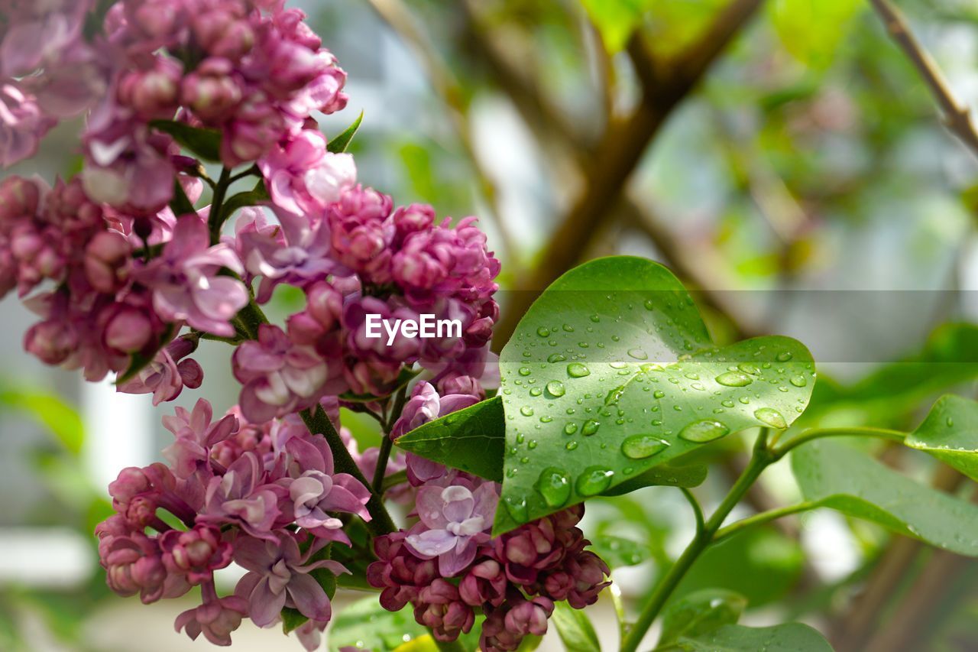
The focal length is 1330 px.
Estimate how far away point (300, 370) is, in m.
0.21
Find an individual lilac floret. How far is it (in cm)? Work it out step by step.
Location: (195, 280)
Endpoints: (173, 229), (223, 335)
Apparent span = √((223 - 173)² + (335 - 229)²) = 117 px
Real span ≈ 1.8 cm
Distance from the camera = focal length × real span / apparent span = 1330 × 1.8 / 117 = 20.5 cm
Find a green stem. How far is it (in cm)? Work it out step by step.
Location: (348, 467)
Endpoints: (310, 408), (390, 533)
Apparent span = √((390 - 310)² + (533 - 408)²) = 148 px
Real span ≈ 2.6 cm
Distance from the camera = focal length × real span / apparent span = 1330 × 2.6 / 148 = 23.4 cm
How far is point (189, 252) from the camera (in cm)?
20.7
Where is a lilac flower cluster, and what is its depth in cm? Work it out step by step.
Location: (231, 522)
Endpoints: (100, 547), (367, 492)
Apparent span = √((367 - 100)² + (547 - 492)²) = 273 px
Real span ≈ 4.7 cm
Distance from the camera = focal length × real span / apparent span = 1330 × 4.7 / 273 = 22.9 cm
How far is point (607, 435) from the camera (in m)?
0.22
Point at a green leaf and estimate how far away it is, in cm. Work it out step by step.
Location: (628, 386)
Endpoints: (507, 424), (798, 342)
Apparent span = √((798 - 507)² + (424 - 342)²) = 302 px
Real span ≈ 5.3 cm
Distance from the camera = focal length × real span / apparent span = 1330 × 5.3 / 302 = 23.3 cm
